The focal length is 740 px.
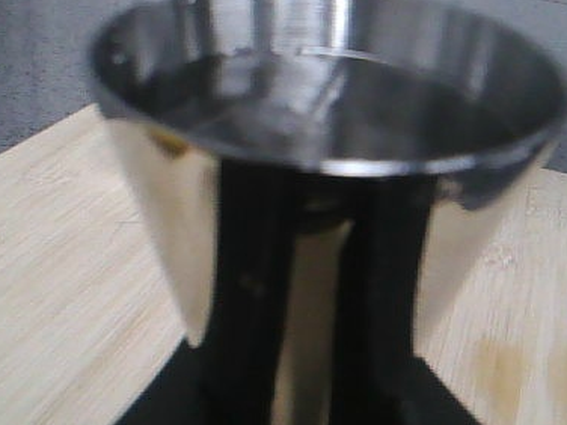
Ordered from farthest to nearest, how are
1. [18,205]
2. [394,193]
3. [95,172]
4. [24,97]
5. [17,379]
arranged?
[24,97] > [95,172] > [18,205] > [17,379] > [394,193]

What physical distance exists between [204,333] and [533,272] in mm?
200

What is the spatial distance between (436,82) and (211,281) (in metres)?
0.047

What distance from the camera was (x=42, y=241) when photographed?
24.3cm

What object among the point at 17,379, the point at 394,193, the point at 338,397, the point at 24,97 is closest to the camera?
the point at 394,193

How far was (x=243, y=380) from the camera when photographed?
8.1cm

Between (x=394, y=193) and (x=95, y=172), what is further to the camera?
(x=95, y=172)

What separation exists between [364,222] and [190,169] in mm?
15

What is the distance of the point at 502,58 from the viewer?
0.094 meters

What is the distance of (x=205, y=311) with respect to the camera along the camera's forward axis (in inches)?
3.03

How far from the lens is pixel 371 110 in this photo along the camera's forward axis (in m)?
0.104

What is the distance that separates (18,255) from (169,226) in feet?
0.590

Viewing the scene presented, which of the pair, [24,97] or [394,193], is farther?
[24,97]

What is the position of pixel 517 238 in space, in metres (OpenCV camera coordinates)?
(0.086, 0.010, 0.274)

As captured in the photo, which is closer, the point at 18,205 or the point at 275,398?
the point at 275,398

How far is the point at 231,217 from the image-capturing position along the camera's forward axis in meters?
0.064

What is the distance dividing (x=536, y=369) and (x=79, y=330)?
127 millimetres

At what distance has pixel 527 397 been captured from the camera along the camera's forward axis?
20.3 cm

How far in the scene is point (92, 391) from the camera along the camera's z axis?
18.9 centimetres

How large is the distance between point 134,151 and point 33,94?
35.2 centimetres

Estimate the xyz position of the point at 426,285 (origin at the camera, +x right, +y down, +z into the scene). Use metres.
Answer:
(0.014, 0.007, 0.072)

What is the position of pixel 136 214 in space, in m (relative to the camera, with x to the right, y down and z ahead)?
(-0.052, 0.001, 0.263)

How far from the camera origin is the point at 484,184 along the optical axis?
0.064m
